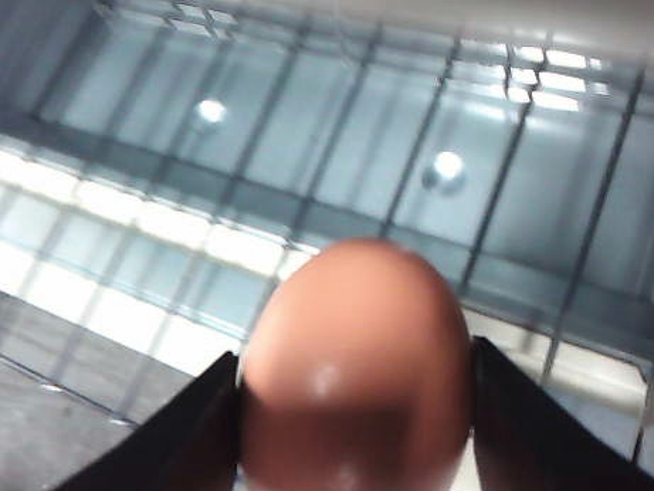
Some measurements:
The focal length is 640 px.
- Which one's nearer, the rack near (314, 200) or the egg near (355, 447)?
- The egg.
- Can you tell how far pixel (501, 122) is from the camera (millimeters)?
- 221 millimeters.
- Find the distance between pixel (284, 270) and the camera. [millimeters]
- 201 millimeters.
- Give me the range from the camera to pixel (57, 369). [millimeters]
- 265 millimeters.
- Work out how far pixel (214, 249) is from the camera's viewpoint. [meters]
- 0.212 meters.
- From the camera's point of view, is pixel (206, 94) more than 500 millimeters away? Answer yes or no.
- No.
